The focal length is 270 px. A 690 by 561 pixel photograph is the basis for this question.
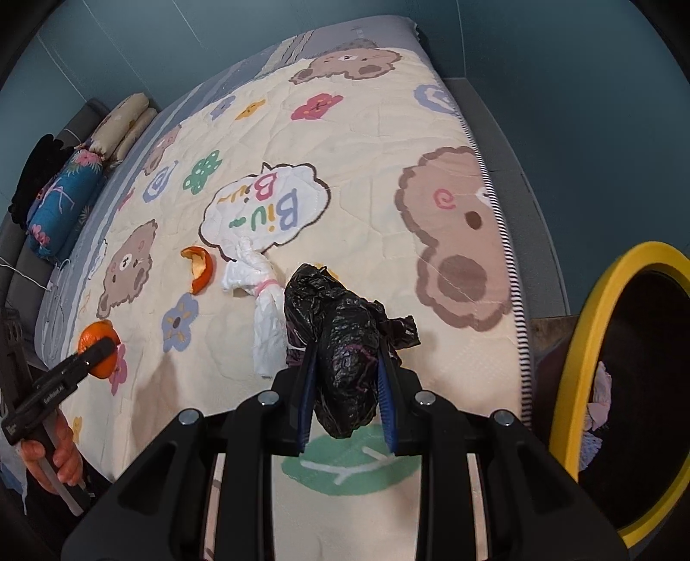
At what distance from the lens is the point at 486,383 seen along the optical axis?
5.76 inches

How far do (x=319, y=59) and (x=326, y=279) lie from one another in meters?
0.58

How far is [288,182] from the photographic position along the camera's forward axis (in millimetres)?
291

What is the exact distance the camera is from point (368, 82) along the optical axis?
0.34 metres

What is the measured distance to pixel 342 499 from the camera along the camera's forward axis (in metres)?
0.14

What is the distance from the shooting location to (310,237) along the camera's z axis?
0.25m

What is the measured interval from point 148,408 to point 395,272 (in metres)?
0.33

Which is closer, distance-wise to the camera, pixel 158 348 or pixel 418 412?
pixel 418 412

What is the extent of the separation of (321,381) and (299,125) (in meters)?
0.36

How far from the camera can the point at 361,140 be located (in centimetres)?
28.2

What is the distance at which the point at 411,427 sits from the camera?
6.7 cm

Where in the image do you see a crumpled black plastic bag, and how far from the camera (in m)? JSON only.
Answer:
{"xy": [343, 341], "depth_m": 0.110}

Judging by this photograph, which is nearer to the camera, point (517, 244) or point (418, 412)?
point (418, 412)

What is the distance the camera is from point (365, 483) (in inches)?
5.41

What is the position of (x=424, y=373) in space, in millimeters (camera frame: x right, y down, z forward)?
(51, 62, 162)

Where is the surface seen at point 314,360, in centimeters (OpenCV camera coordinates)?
(-1.4, 3.4, 10.6)

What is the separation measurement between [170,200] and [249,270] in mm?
335

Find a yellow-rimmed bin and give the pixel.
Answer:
(604, 389)

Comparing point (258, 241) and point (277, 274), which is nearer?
point (277, 274)
